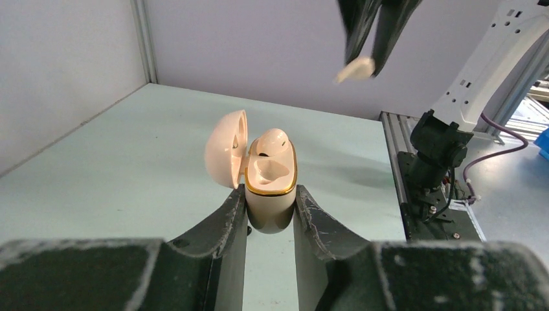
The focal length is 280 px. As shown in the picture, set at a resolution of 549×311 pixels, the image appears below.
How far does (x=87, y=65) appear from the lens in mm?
637

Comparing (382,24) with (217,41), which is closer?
(382,24)

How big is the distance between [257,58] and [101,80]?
0.407 m

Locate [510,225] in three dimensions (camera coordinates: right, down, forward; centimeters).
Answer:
(42.1, 12.5, 49.7)

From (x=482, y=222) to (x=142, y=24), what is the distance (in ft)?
3.118

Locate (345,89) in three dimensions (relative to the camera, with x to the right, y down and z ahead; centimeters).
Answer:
(19.9, -19.1, 80.4)

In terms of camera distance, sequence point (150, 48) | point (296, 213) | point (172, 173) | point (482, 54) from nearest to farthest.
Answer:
point (296, 213)
point (482, 54)
point (172, 173)
point (150, 48)

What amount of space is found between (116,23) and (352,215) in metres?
0.734

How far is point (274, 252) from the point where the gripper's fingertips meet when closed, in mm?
292

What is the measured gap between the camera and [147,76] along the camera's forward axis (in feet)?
2.831

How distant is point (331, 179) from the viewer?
562 mm

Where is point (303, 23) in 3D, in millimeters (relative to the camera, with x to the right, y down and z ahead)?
(70, -347, 725)

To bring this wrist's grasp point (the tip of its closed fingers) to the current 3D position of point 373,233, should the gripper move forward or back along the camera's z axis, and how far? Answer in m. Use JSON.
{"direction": "forward", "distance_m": 0.311}

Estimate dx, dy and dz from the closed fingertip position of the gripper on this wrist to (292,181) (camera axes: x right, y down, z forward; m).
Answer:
(0.008, -0.008, -0.032)

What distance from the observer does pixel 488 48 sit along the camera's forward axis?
0.403 metres

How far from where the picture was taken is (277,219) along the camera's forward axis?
0.391 ft

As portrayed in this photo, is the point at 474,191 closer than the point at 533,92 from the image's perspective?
Yes

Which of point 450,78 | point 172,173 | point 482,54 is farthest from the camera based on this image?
point 450,78

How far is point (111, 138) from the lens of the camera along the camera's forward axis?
1.988 ft

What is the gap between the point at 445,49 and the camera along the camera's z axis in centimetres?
69.7

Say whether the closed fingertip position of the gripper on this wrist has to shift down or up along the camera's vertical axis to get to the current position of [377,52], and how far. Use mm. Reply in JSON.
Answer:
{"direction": "up", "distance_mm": 88}

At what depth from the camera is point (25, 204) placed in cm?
44.3

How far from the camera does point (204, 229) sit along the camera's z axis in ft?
0.289

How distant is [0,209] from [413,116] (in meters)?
0.938

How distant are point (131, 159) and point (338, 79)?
49.7 cm

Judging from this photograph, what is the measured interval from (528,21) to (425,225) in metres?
0.326

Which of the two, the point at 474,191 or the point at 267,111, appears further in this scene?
the point at 267,111
